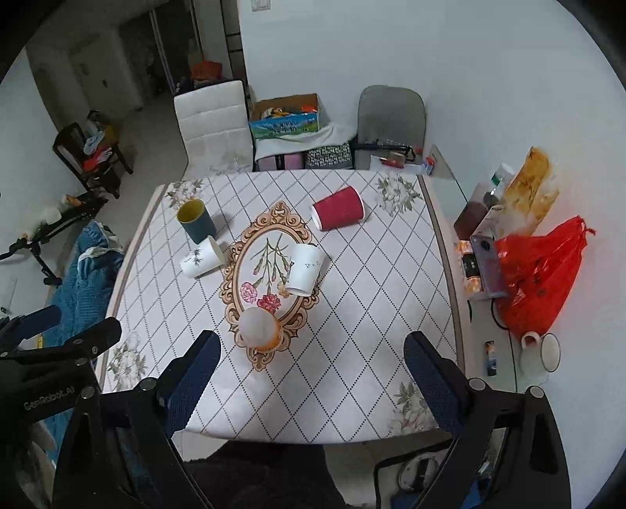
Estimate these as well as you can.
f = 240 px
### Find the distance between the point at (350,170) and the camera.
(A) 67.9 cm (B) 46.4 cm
(A)

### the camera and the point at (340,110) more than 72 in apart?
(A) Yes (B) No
(B)

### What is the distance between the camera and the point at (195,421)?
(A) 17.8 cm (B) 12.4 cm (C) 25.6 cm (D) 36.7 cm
(D)

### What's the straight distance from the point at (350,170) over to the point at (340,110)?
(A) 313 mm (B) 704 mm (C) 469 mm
(B)

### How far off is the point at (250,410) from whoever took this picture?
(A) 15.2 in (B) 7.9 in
(A)

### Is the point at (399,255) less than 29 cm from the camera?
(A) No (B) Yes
(A)

